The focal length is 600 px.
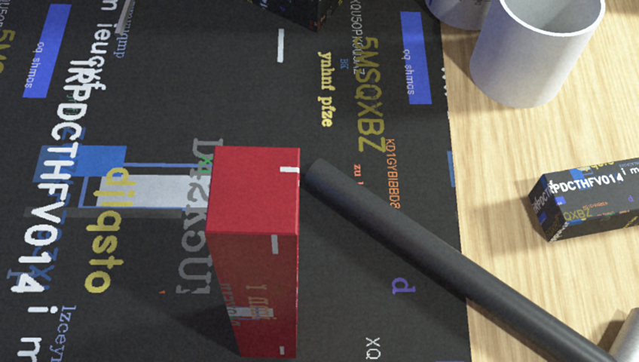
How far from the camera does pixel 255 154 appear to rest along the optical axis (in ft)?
0.88

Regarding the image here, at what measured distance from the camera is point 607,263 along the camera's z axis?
472mm

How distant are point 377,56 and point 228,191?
34.9 centimetres

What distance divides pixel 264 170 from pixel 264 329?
13.9 centimetres

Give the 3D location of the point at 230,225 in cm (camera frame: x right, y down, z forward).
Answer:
(-3.7, 1.8, 25.0)

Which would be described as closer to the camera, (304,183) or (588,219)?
(588,219)

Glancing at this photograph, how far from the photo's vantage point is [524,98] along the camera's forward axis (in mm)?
533

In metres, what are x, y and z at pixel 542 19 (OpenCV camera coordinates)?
(0.206, -0.148, 0.556)

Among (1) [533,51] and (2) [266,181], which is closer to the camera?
(2) [266,181]

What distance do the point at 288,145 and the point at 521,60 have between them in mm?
205

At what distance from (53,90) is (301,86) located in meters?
0.22

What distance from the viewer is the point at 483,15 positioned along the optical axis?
567mm

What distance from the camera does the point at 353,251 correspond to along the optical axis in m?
0.47

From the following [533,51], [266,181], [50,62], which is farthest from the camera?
[50,62]

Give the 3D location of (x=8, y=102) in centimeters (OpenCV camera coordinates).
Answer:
(-27.2, -6.8, 52.9)

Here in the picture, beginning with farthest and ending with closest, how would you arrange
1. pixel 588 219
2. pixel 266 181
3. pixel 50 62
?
pixel 50 62 > pixel 588 219 > pixel 266 181

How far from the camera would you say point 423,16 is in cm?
59.9

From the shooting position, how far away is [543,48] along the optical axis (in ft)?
1.57

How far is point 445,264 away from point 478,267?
0.96 inches

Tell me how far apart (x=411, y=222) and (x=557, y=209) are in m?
0.11

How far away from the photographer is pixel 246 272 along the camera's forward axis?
286 mm

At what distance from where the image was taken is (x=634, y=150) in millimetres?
527
